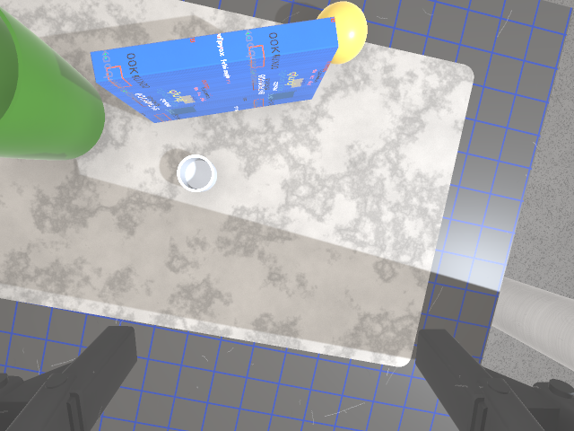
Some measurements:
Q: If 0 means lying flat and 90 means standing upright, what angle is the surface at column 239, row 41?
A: Roughly 0 degrees.
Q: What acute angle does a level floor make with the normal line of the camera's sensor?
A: Roughly 84 degrees.
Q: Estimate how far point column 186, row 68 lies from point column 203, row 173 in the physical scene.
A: Roughly 4.4 inches.
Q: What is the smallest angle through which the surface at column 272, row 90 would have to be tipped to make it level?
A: Roughly 90 degrees.
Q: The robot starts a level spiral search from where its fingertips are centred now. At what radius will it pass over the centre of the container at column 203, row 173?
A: Roughly 3.7 inches.
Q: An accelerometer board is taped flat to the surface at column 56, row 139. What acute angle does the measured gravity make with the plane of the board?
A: Roughly 4 degrees.
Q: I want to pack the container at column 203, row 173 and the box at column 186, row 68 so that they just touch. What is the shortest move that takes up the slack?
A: Roughly 1.5 inches.
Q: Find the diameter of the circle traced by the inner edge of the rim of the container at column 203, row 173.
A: Roughly 1.1 inches.
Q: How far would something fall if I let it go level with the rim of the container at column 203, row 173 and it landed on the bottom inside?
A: Roughly 0.7 inches.
